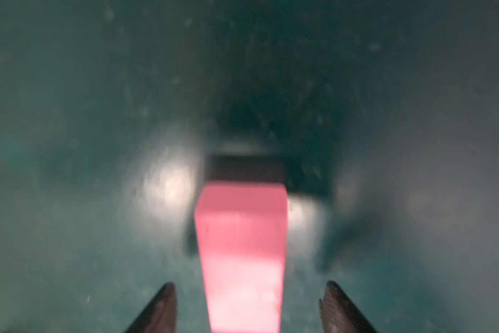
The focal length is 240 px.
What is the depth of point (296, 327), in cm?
12.3
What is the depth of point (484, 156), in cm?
7.5
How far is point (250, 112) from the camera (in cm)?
7.4
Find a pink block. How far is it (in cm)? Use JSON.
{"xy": [240, 210], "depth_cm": 7.1}
